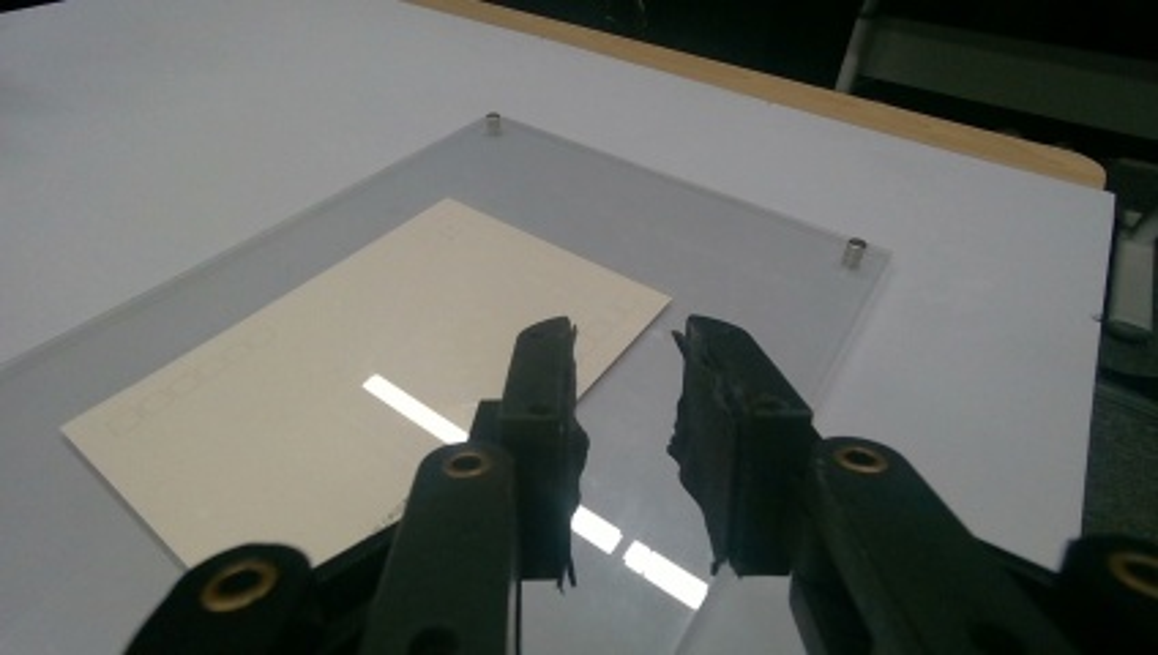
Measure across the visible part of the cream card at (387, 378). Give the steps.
True size ≈ 19.0 cm
Endpoints: (149, 520), (586, 260)
Size in the image = sqrt((586 - 149)^2 + (520 - 260)^2) = 508 px
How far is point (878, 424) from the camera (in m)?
0.215
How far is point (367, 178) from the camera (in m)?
0.326
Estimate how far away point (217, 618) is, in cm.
5.1
